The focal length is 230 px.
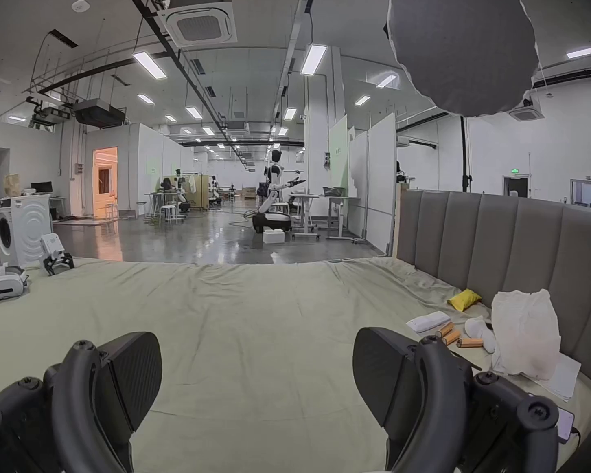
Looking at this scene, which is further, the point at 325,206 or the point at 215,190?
the point at 215,190

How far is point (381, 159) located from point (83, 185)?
26.464 ft

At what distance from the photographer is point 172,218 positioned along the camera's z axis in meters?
5.056

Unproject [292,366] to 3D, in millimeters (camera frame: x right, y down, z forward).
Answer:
(0, 254, 411)

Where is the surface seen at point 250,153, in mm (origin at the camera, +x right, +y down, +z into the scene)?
(-1392, -2615, 6897)

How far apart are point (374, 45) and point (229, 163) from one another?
5579 mm

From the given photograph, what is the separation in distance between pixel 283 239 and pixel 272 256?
2.115ft

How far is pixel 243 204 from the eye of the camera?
6790 mm

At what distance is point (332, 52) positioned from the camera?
5.107 m

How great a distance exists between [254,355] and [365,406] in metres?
0.239

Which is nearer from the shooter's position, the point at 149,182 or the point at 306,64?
the point at 306,64

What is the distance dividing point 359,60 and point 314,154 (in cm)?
346.4

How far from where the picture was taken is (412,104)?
6.949 metres

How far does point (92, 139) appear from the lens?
16.191 ft

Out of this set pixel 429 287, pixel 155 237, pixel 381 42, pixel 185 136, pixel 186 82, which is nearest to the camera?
pixel 429 287

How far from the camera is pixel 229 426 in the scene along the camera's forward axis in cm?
25.7

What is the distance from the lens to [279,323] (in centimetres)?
56.4

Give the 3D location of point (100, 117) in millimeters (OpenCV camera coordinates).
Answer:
(-5462, -3427, 4384)

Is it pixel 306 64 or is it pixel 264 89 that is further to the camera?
pixel 264 89

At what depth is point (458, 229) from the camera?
721 mm

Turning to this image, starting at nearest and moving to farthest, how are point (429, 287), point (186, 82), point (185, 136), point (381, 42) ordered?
point (429, 287) < point (381, 42) < point (186, 82) < point (185, 136)

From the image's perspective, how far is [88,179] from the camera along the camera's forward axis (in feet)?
16.610

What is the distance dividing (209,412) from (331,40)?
22.825 feet
